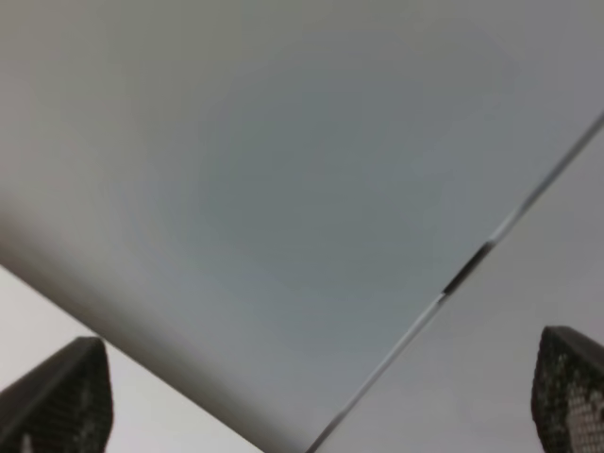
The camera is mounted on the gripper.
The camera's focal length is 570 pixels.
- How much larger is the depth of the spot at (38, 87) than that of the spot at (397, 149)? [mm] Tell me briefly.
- The gap is 71mm.
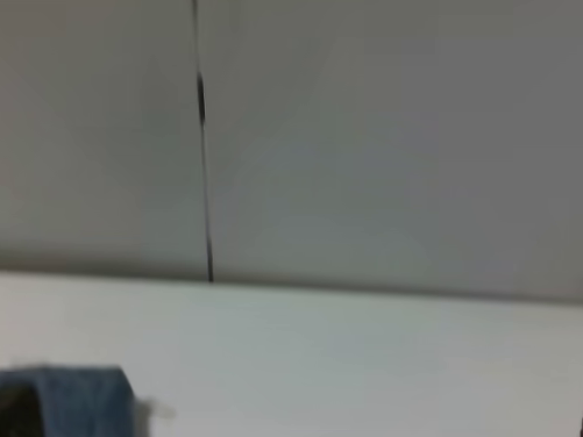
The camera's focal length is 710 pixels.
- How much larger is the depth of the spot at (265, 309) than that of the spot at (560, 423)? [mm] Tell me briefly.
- The gap is 94mm.
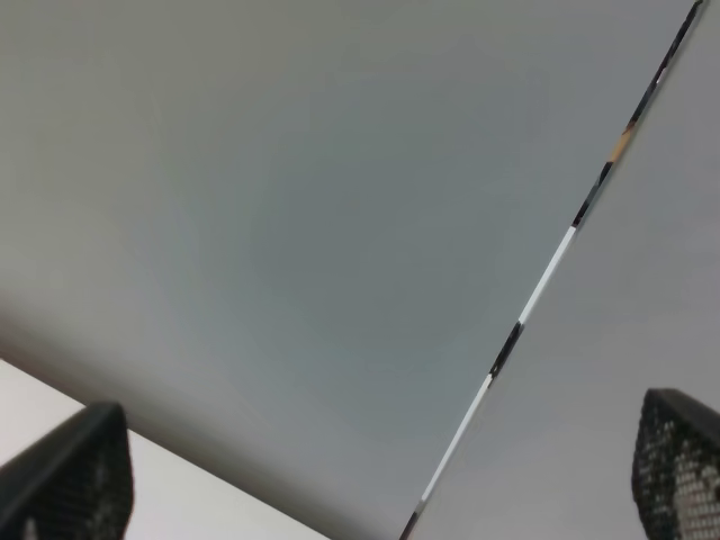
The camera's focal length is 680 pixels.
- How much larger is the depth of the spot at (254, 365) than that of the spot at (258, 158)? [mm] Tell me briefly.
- The gap is 80mm.
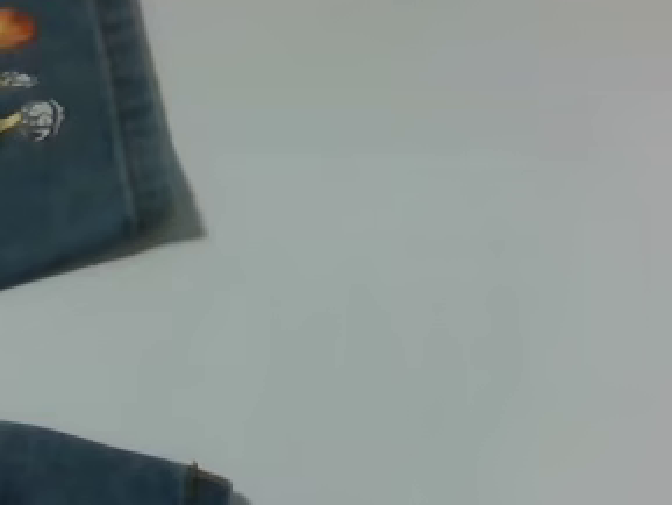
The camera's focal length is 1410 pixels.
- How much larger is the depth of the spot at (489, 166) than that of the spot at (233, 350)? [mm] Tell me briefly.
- The gap is 75mm.
